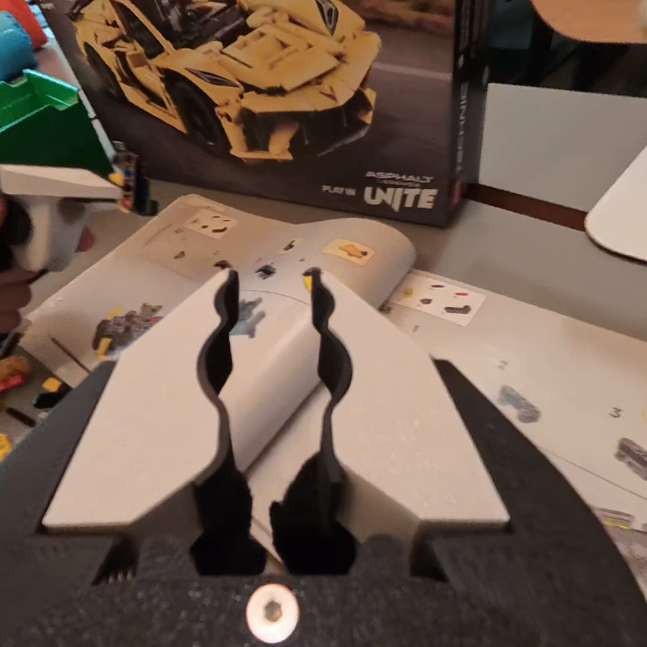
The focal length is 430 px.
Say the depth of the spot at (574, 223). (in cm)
30.4 centimetres.
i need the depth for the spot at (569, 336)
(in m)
0.245 metres.
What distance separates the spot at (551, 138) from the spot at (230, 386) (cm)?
33.6 centimetres.
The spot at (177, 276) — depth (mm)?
344 millimetres.
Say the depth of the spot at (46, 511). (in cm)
6.1 centimetres.
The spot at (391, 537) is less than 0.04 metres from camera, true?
No.
